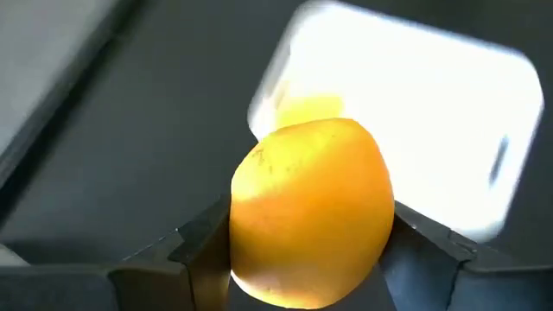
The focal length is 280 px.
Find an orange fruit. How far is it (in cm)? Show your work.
Pixel: (312, 206)
Edge pixels: (230, 213), (393, 213)
Apparent size = 393 − 230 = 163 px
True size ≈ 4.9 cm
Distance from the camera = focal length × true size ÷ apparent size = 280 × 4.9 ÷ 163 = 8.4 cm
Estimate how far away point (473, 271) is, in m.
0.055
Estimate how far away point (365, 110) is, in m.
0.301
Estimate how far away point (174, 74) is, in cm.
35.2
